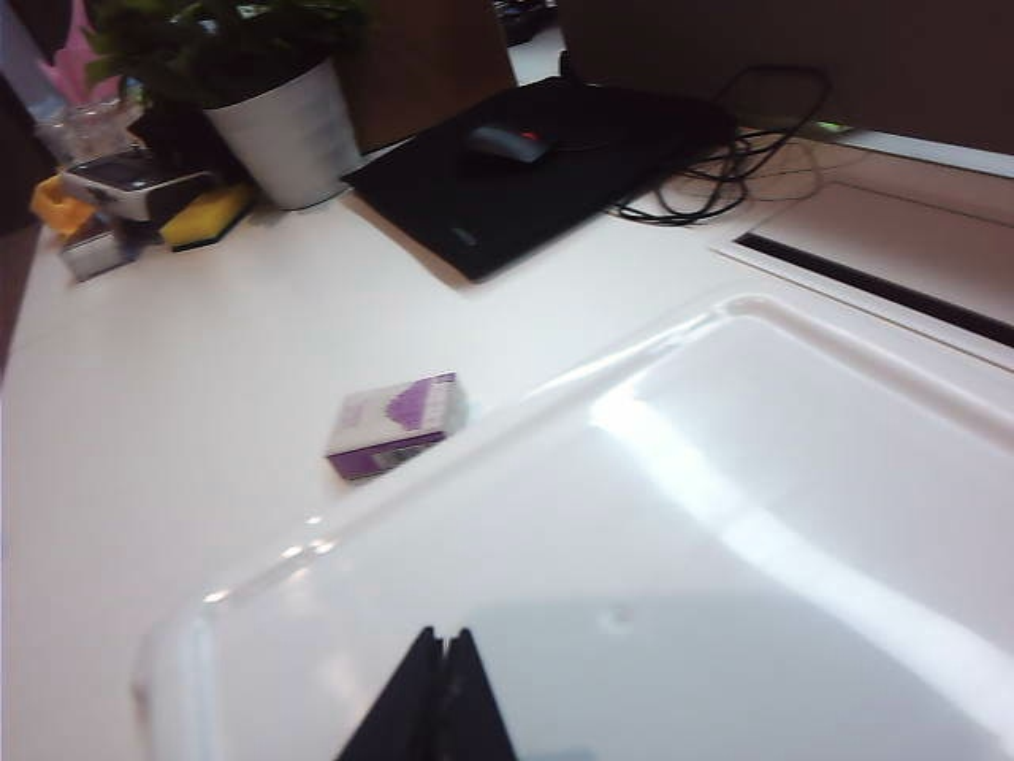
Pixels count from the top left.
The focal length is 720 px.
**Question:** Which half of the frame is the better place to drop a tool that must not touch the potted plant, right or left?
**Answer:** Right

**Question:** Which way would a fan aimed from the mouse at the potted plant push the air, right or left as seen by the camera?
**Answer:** Left

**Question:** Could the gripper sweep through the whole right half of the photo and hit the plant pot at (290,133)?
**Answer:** No

